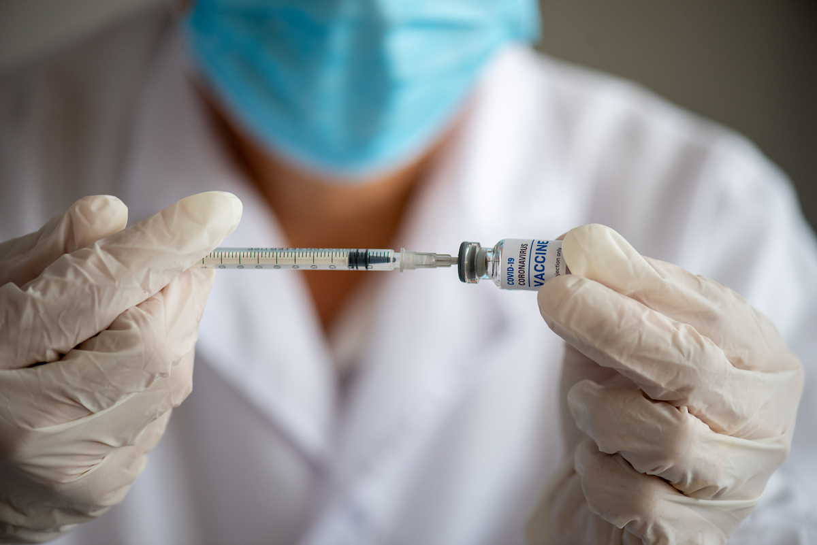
* **the vaccine vial at 511,262–the syringe barrel at 299,258 distance:** 7 centimetres
* **closer to viewer the syringe barrel vs the spot at pixel 278,462:** the syringe barrel
* **larger camera distance the spot at pixel 258,442 or the spot at pixel 188,250:** the spot at pixel 258,442
* **lens-to-vaccine vial at 511,262 distance:** 21 centimetres
* **the spot at pixel 583,323 depth:** 19 centimetres
* **measured distance the spot at pixel 188,250 to the spot at pixel 278,462:** 14 centimetres
* **Euclidean the spot at pixel 258,442–the spot at pixel 583,323:** 17 centimetres
